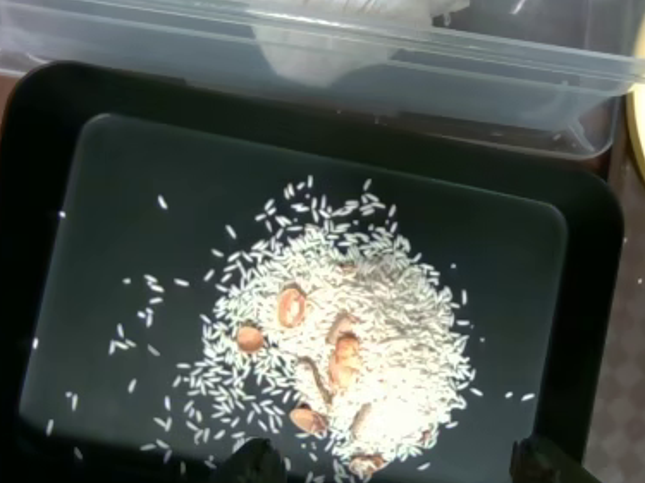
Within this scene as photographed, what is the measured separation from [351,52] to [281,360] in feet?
0.474

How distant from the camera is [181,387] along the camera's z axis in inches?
10.84

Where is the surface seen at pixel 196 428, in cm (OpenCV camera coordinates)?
(-6.0, 9.0, 27.3)

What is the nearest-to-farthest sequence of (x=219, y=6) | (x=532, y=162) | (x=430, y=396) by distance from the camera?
1. (x=219, y=6)
2. (x=532, y=162)
3. (x=430, y=396)

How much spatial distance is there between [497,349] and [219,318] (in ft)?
0.451

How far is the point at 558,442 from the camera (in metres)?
0.249

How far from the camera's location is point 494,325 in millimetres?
269

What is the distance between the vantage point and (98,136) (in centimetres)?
28.8

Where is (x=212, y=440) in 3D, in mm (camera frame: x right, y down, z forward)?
(-52, 96, 273)

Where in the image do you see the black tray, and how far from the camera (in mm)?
[9, 217], 262 mm

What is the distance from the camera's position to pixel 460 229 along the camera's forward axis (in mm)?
274

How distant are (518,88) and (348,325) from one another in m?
0.132

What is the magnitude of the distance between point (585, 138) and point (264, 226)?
166 millimetres

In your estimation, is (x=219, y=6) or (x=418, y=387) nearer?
(x=219, y=6)

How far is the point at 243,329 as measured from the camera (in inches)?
10.81

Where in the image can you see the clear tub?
(95, 36)

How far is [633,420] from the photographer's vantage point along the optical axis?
10.25 inches

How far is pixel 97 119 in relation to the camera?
0.288 meters

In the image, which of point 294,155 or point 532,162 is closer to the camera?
point 532,162
